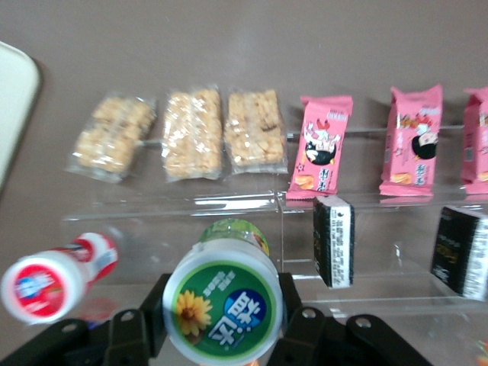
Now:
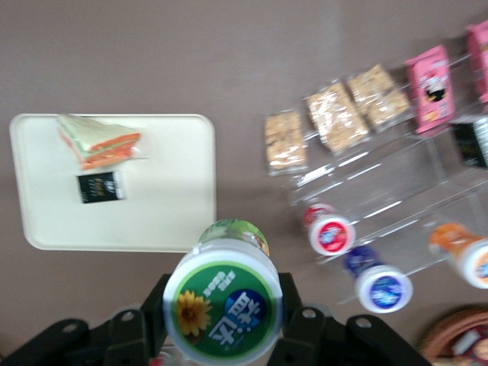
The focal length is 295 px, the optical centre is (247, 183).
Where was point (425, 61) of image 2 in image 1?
[321, 105]
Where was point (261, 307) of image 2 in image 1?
moved
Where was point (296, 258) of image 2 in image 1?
[85, 299]
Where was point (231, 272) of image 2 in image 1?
moved
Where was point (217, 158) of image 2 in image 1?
[32, 121]
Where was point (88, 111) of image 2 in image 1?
out of view
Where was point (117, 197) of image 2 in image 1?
out of view
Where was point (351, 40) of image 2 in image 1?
[257, 48]
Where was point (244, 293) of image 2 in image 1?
moved
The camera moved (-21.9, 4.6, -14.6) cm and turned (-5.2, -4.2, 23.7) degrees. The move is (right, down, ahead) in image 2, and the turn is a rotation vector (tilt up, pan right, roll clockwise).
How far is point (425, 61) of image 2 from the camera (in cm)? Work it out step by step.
In image 1: (321, 105)
Lens distortion: small
With the camera's turn undone = (321, 105) rotated by (5.2, 4.2, -23.7) degrees = (301, 45)
Disparity in x = 301 - 425 = -124 px
Pixels from centre = 301 - 247 = 54 px
Depth = (focal length * move right - pixels from centre * move ahead) / disparity = (295 * (-21.9) - 54 * (-14.6)) / (-124) = (-6460.5 - (-788.4)) / (-124) = -5672.1 / (-124) = 45.7 cm
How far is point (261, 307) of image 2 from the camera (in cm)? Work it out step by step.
In image 1: it moved, so can't triangulate
Estimated depth ~ 12.4 cm
